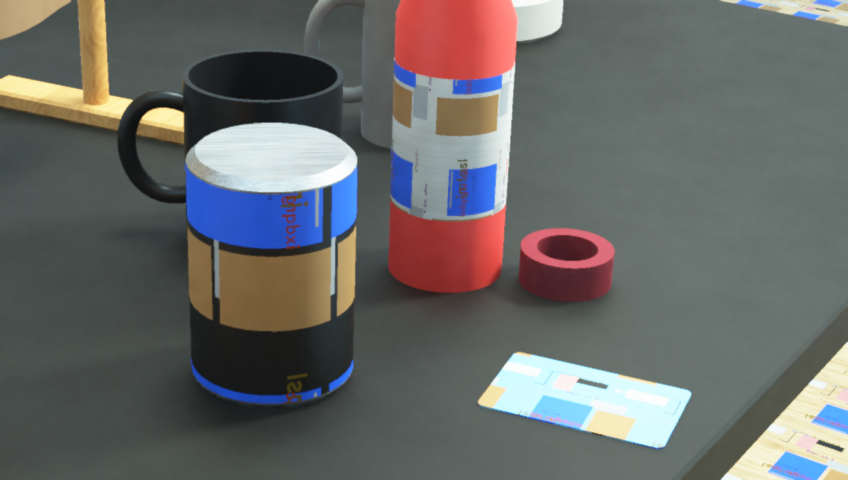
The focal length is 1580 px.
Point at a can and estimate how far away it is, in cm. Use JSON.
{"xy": [271, 263], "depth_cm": 66.3}
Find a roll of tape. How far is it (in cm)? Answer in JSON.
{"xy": [566, 264], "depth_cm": 79.9}
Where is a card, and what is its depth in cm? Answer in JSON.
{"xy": [587, 400], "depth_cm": 71.3}
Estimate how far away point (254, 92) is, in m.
0.867
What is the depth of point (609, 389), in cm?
72.3
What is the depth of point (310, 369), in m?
0.691
